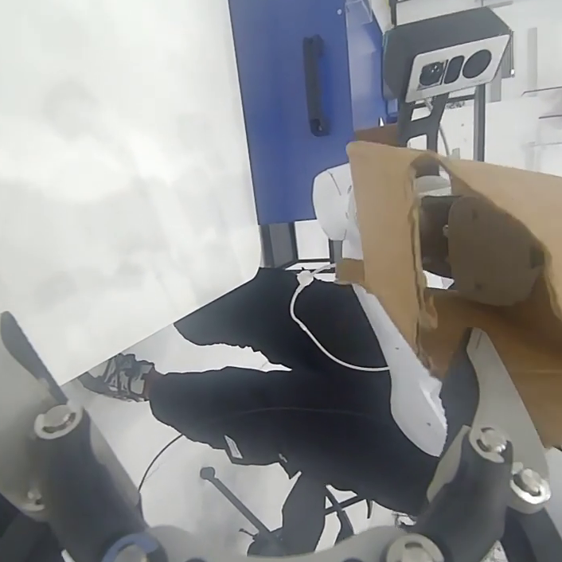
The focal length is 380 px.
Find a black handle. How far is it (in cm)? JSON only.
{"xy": [311, 44], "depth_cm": 56.3}
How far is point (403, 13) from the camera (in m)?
5.267
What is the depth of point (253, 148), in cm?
61.5
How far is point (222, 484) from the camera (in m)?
1.627
